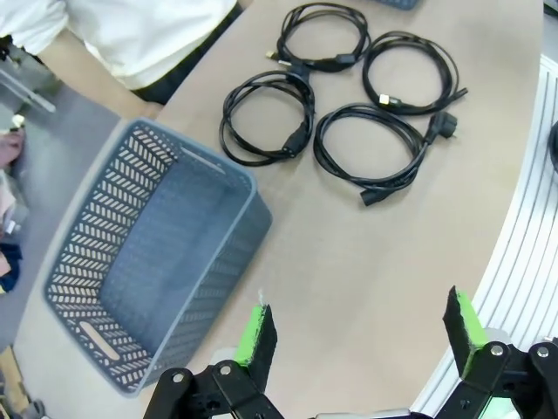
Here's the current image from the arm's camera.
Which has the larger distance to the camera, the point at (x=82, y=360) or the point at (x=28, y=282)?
The point at (x=28, y=282).

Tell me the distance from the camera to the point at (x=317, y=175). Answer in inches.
17.7 inches.

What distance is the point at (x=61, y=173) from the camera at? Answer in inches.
71.9 inches.

